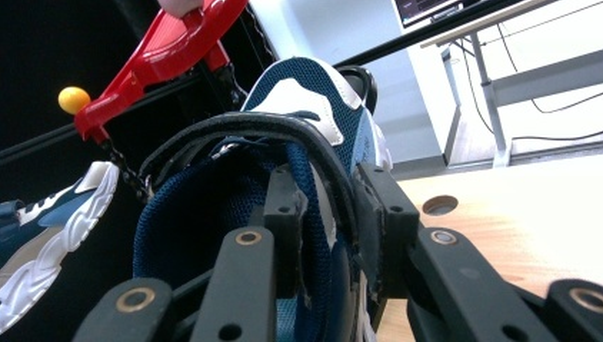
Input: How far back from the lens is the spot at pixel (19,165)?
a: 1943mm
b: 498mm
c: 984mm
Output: c
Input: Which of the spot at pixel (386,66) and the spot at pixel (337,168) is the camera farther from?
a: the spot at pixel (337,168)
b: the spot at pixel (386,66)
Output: b
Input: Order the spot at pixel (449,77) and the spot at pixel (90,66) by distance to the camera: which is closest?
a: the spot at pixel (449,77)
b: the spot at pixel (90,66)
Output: b
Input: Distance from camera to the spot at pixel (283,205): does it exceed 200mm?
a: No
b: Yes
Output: a
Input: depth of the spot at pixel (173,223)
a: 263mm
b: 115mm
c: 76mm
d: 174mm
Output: b
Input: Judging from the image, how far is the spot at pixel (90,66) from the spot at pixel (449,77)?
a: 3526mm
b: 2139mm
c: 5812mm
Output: b
